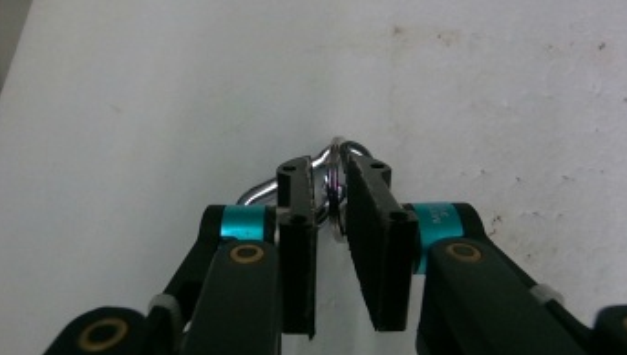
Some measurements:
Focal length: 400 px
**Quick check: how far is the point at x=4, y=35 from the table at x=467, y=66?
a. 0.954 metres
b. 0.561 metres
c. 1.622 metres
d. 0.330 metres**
d

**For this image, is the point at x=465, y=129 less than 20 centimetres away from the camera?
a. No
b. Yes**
b

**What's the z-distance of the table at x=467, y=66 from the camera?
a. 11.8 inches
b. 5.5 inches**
b

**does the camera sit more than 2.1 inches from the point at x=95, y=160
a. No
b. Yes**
b

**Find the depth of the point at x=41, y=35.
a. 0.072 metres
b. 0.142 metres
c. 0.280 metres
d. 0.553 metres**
b

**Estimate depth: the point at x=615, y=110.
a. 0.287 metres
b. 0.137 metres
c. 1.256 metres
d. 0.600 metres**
b

